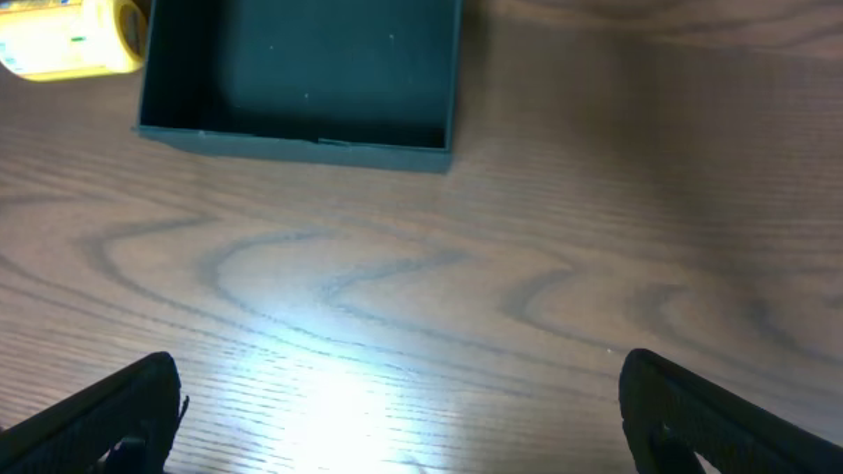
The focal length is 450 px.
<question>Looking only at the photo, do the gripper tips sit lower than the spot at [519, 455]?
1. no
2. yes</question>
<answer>1</answer>
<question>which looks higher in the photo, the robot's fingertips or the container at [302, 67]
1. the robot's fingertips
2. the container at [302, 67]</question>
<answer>2</answer>
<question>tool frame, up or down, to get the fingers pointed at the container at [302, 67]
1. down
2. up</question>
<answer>2</answer>
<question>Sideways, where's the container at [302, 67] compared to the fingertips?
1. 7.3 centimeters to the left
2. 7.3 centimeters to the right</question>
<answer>1</answer>
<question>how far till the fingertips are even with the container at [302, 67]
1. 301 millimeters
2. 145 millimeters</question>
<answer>1</answer>
